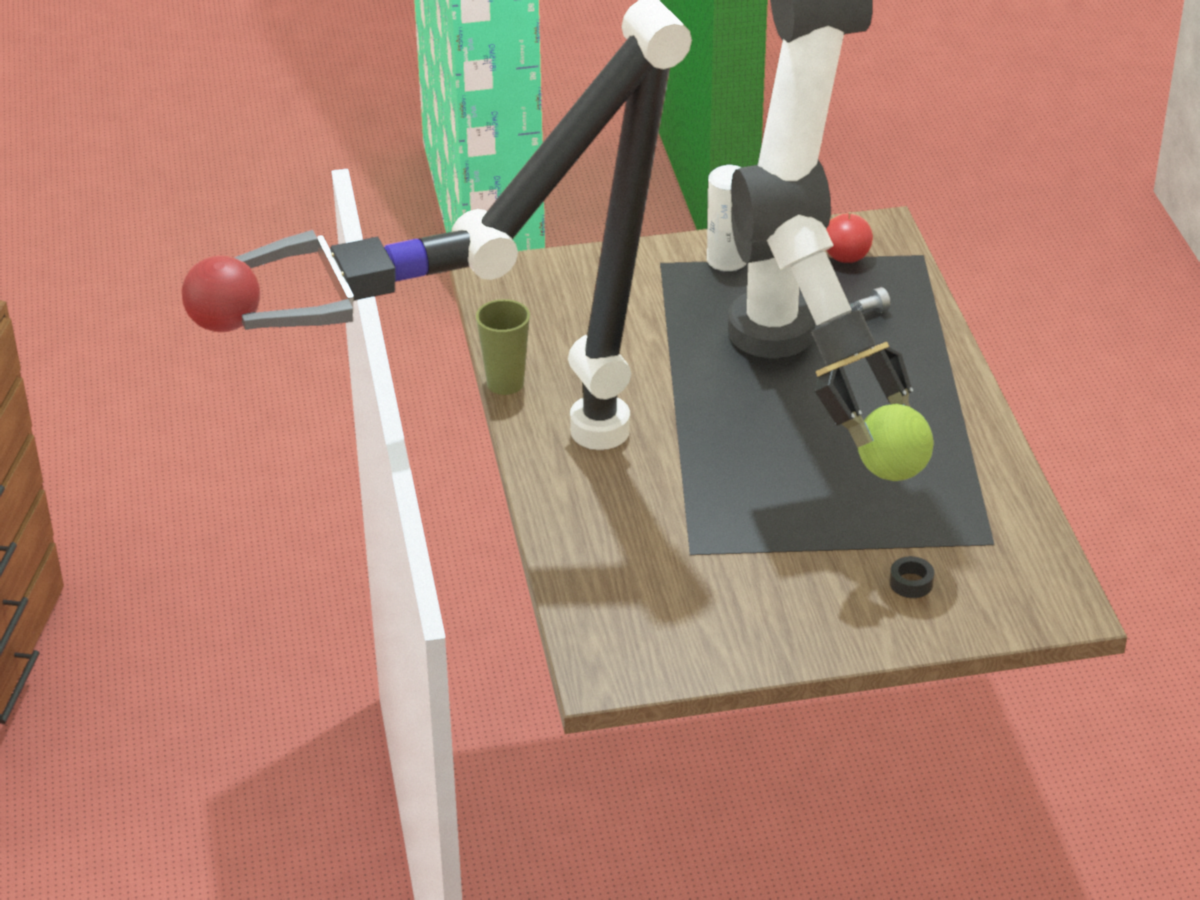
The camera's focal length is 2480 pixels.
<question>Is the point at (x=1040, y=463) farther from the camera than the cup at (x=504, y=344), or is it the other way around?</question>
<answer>Looks like the point at (x=1040, y=463).</answer>
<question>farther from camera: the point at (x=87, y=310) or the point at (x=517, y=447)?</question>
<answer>The point at (x=87, y=310) sits farther back.</answer>
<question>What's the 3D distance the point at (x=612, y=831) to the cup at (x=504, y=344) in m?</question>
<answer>Roughly 0.89 meters in a straight line.</answer>
